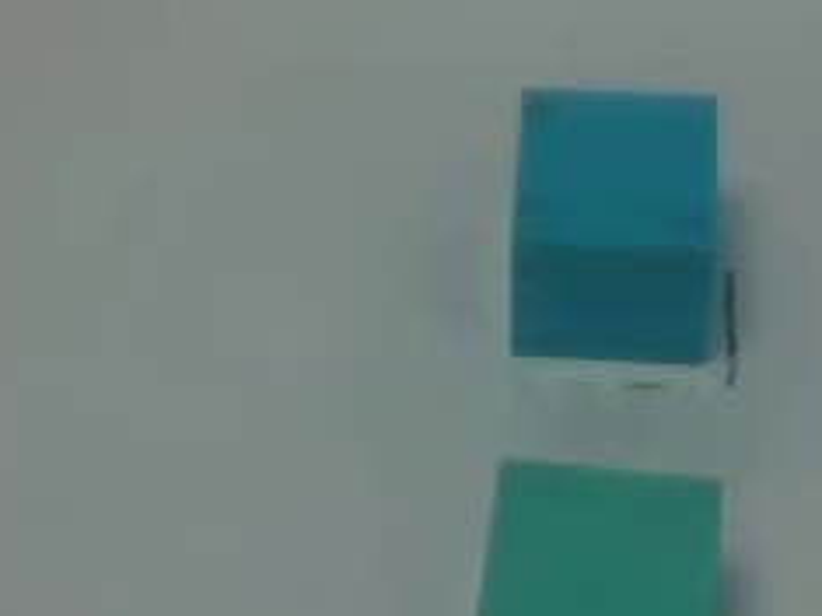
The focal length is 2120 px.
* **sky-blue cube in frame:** yes
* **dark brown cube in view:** no
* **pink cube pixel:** pink cube not found
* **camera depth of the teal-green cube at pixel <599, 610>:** 367 millimeters
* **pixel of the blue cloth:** blue cloth not visible
